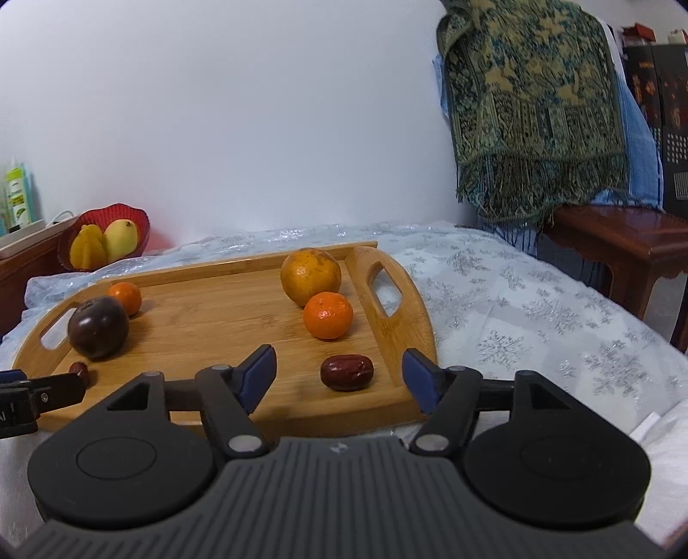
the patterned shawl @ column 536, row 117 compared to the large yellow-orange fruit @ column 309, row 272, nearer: The large yellow-orange fruit.
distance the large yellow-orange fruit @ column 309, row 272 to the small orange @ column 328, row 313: 2 inches.
